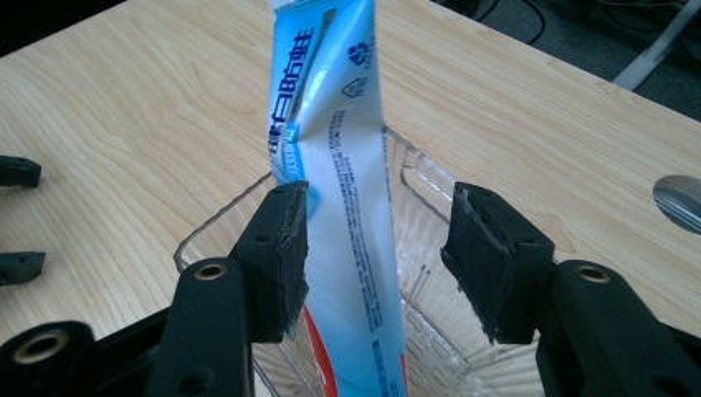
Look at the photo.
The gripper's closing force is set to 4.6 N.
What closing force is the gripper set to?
4.6 N

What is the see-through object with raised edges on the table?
It is a clear plastic container, like a tray or basket.

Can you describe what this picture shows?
A blue and white tube with red accents stands between the open black jaws of a gripper, with a clear plastic container behind it on a light wooden table.

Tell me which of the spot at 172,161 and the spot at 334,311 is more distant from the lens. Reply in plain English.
Of the spot at 172,161 and the spot at 334,311, the more remote from the camera is the spot at 172,161.

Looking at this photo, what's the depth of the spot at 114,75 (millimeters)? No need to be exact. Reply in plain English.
In camera coordinates, the spot at 114,75 has a depth of 333 millimeters.

